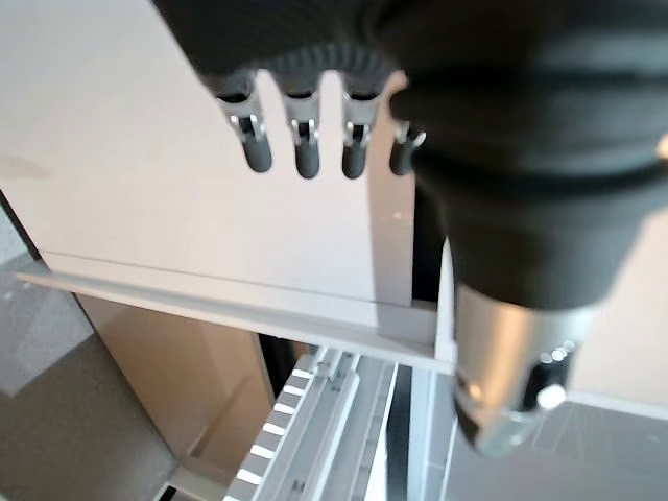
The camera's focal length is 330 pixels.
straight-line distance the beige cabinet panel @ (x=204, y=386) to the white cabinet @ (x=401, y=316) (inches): 23.7
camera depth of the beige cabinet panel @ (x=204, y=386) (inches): 31.7
